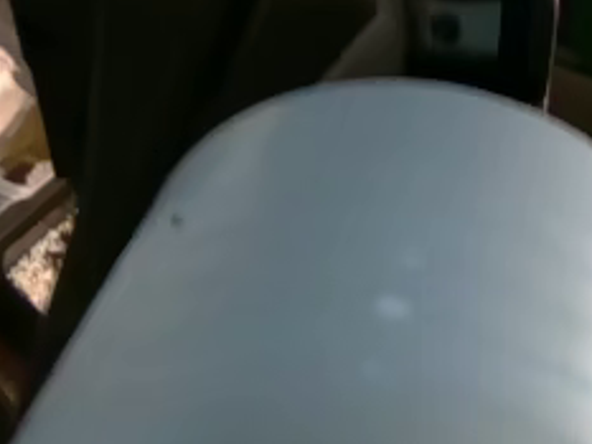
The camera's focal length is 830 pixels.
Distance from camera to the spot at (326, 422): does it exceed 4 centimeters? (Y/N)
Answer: Y
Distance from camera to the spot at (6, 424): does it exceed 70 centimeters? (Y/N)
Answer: N
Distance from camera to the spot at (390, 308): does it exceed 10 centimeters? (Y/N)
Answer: N
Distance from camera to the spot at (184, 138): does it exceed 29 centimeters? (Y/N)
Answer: N
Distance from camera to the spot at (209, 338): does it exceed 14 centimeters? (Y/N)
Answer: N
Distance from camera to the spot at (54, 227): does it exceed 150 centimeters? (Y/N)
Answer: N
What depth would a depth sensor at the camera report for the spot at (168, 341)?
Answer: 7.3 centimeters
